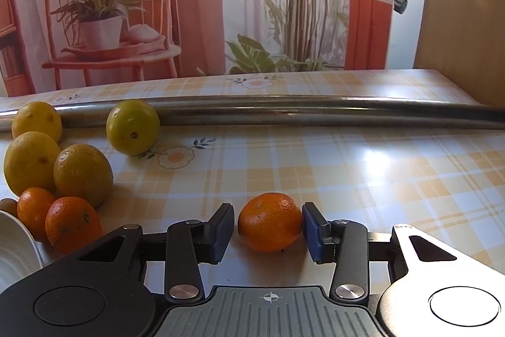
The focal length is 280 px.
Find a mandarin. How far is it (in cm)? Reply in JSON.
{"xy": [270, 221], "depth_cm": 12.2}
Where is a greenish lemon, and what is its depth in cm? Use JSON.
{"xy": [132, 127], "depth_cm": 20.8}
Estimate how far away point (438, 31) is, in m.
0.414
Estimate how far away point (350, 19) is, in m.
0.571
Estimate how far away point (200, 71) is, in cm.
67.5
